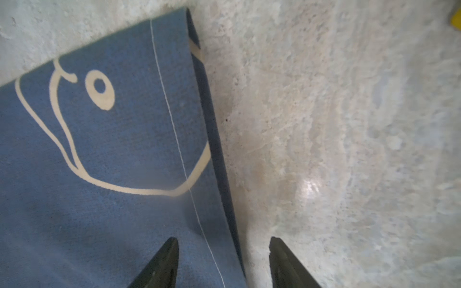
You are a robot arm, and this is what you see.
Q1. aim check on the pillowcase at <100, 149>, tolerance 40 mm
A1. No

Q2. Robot self-check: advance 20 mm in gripper direction; still short of the pillowcase at <100, 149>?
A2. Yes

